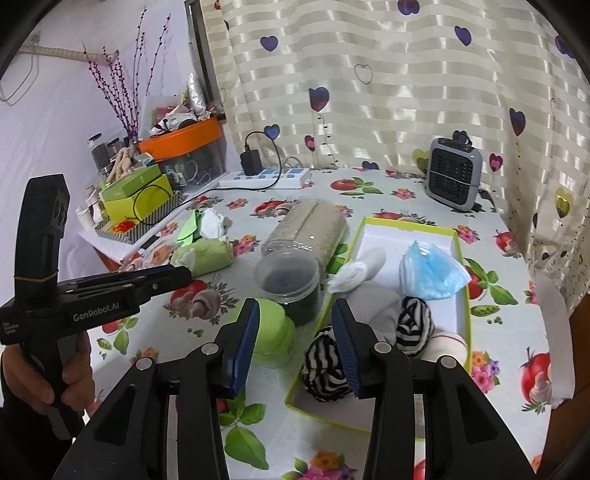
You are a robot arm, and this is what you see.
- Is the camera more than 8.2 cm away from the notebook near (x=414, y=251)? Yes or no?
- no notebook in this image
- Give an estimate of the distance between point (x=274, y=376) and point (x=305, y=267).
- 12 cm
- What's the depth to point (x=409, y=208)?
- 40 cm
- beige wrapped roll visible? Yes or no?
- yes
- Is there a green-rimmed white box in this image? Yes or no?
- yes
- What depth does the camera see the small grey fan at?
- 33 cm
